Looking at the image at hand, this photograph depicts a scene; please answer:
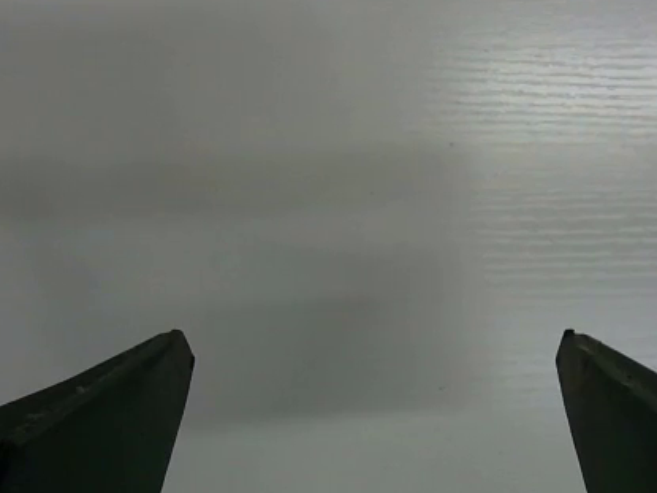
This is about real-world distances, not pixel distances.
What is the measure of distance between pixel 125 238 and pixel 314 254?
6.4cm

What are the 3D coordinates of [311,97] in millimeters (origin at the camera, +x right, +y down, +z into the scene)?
(-5, -48, 204)

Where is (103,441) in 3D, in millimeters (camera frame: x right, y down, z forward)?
(-39, 34, 112)

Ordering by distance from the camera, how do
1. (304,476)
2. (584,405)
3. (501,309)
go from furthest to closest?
(304,476) → (501,309) → (584,405)

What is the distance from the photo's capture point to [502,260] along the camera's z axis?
21.2 centimetres

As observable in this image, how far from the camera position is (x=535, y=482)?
0.234 meters

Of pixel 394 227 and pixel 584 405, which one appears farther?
pixel 394 227

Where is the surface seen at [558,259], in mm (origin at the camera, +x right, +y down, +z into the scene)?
(81, 4, 211)

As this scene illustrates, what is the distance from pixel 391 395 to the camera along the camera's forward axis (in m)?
0.228

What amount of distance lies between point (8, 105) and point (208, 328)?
0.315 ft

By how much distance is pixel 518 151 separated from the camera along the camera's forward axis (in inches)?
7.99

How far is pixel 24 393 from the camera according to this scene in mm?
238

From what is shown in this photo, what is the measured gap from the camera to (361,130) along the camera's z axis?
205 millimetres

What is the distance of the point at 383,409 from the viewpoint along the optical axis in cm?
23.0

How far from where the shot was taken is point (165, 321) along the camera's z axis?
22.7 centimetres

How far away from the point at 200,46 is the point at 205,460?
14.9cm

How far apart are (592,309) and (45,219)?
19.3cm

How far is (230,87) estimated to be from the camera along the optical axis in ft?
0.669

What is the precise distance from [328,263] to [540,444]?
0.108 meters

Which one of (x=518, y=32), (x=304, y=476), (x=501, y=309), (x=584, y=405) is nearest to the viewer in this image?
(x=584, y=405)

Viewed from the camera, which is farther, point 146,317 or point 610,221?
point 146,317

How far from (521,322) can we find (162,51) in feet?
0.495

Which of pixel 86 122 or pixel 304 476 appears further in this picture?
pixel 304 476
